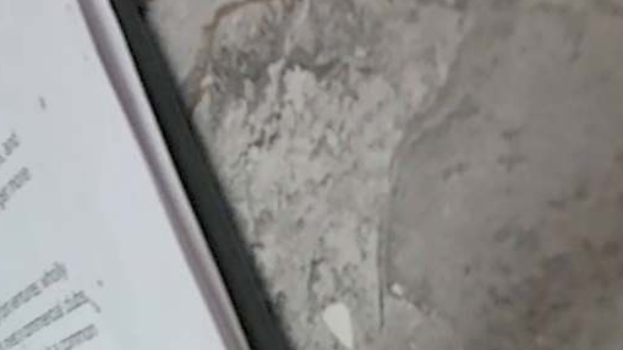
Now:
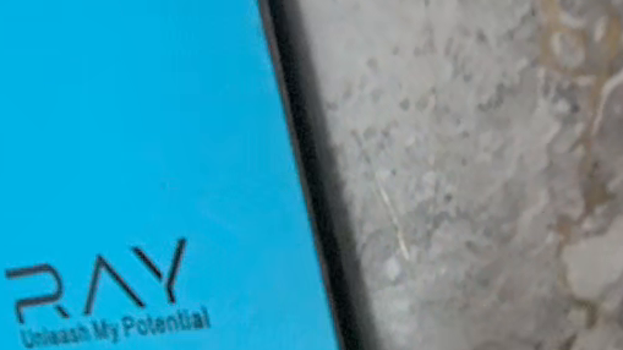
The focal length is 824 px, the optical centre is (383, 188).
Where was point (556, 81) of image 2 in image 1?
out of view
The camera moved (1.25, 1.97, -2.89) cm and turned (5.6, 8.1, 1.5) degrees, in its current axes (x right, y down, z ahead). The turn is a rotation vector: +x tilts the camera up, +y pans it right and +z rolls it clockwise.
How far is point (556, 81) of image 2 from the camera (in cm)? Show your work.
In image 1: out of view, so can't triangulate
Depth ≈ 9.5 cm
